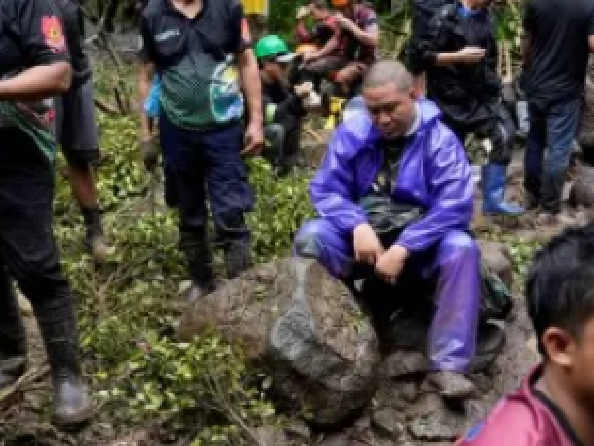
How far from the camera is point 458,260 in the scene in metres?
4.68

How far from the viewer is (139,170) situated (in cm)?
791

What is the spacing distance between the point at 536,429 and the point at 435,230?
117 inches

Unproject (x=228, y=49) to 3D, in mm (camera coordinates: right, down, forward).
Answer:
(-361, -910, 5393)

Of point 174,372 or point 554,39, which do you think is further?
point 554,39

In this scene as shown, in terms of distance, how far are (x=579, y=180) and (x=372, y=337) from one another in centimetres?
399

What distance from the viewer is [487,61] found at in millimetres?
7664

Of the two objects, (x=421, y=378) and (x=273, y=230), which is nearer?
(x=421, y=378)

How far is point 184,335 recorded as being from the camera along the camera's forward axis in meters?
4.88

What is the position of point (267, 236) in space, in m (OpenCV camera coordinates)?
(-0.19, 0.09, 6.45)

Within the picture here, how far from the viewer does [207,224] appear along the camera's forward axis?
5.55m

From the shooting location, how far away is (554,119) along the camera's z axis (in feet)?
25.1

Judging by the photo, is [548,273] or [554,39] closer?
[548,273]

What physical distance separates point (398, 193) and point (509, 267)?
114 cm

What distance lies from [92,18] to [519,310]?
28.2ft

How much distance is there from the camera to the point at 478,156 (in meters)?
9.11

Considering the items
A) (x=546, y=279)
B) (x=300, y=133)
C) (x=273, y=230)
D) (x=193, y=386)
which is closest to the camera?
(x=546, y=279)

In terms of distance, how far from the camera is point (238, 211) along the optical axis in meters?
5.48

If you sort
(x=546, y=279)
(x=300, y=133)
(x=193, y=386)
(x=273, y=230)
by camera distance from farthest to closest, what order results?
(x=300, y=133), (x=273, y=230), (x=193, y=386), (x=546, y=279)

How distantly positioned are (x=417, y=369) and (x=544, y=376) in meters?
2.97

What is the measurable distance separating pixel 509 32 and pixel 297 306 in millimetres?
7764

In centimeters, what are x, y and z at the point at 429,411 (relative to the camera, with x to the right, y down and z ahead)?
(63, 90, 464)

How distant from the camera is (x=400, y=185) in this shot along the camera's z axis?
4.86 m
